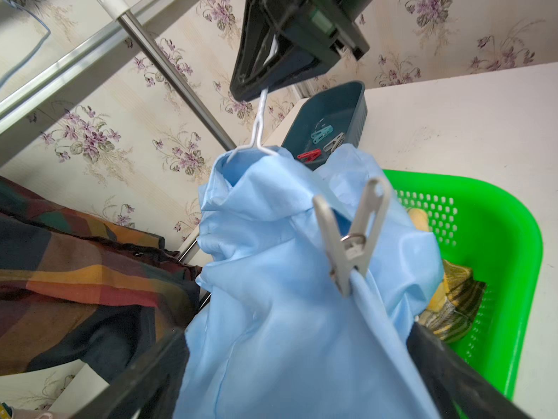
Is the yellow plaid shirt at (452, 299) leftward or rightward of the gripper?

right

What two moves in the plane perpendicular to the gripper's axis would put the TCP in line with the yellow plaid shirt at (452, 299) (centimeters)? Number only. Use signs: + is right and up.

(15.6, -10.3)

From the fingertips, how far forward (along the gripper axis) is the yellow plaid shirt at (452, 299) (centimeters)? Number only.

11.3

